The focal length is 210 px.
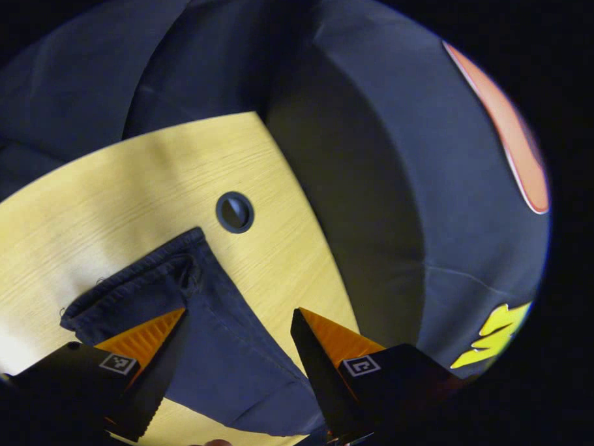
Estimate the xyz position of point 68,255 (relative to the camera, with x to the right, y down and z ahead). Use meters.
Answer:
(-0.195, 0.031, 0.096)

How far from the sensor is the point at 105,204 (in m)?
0.131

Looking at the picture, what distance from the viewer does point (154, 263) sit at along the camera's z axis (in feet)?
0.516

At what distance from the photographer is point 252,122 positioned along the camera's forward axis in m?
0.283

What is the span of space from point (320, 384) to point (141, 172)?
24.3 cm

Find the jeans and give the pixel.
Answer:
(216, 345)

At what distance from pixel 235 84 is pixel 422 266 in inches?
16.91

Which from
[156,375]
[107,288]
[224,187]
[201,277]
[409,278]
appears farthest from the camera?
[409,278]

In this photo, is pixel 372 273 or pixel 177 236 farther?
pixel 372 273

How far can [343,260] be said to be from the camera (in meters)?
0.357

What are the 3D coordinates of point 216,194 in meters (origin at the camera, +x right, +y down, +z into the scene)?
(-0.090, -0.037, 0.223)

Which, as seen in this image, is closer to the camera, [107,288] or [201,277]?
[107,288]

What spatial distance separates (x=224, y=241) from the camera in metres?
0.222

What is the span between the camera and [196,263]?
0.186 m

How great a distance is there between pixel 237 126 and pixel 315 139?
0.372ft

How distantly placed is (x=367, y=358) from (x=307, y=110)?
28.5 centimetres

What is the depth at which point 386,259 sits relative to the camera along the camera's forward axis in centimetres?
30.5

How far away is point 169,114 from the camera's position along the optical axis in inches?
14.00
